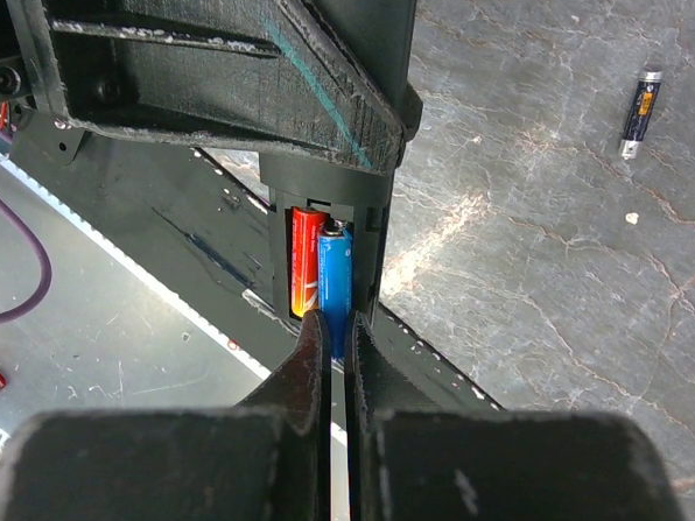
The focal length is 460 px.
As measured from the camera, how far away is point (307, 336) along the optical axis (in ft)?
0.39

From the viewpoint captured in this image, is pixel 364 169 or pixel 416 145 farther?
pixel 416 145

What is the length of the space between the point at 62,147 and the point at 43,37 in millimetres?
281

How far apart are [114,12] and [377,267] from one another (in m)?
0.10

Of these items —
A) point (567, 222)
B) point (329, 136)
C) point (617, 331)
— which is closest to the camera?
point (329, 136)

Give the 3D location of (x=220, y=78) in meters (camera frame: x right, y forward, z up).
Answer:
(-0.030, 0.107, 0.043)

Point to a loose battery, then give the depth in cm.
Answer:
(640, 107), 22.7 cm

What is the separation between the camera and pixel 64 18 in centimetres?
9.7

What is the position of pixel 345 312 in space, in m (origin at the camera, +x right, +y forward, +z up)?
(-0.001, 0.137, -0.016)

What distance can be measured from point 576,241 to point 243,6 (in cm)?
24.0

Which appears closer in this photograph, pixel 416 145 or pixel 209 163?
pixel 416 145

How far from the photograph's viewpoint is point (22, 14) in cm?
9.5

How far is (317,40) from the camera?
9.6 centimetres

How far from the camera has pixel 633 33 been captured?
0.22 m

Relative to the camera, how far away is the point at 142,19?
0.10 meters

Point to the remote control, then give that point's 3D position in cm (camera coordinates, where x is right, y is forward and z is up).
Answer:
[376, 262], at (0.9, 14.1, -0.1)

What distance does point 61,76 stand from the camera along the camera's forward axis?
0.10m

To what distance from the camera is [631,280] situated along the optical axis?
0.893 feet

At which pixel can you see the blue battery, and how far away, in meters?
(334, 274), 0.132 meters

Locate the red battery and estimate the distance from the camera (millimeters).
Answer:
(307, 257), 142 millimeters

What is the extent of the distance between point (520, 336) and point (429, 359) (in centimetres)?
6.6
